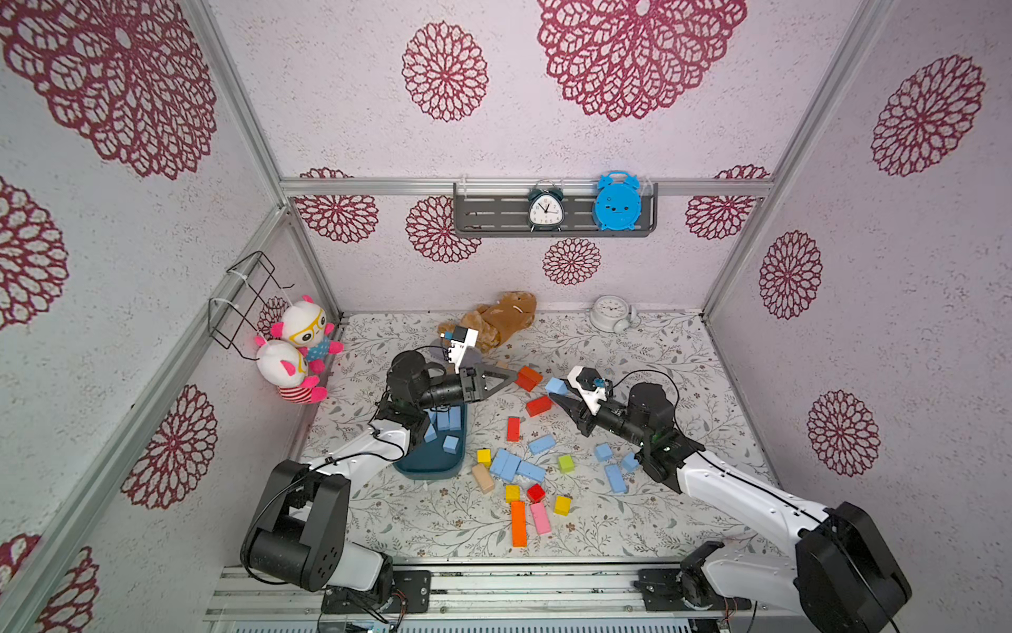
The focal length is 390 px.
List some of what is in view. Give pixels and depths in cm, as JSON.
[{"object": "yellow cube", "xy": [512, 494], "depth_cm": 85.7}, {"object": "yellow cube", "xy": [562, 505], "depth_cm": 84.6}, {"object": "white plush with glasses", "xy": [304, 324], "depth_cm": 94.8}, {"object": "green cube block", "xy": [566, 464], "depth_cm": 90.2}, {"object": "black wire basket", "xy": [243, 291], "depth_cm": 79.8}, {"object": "white alarm clock", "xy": [611, 313], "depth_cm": 119.6}]
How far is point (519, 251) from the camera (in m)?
1.121
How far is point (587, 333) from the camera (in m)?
1.190
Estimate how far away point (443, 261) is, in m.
1.138
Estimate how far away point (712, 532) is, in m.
0.830
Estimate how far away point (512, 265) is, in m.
1.153
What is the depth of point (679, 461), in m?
0.598
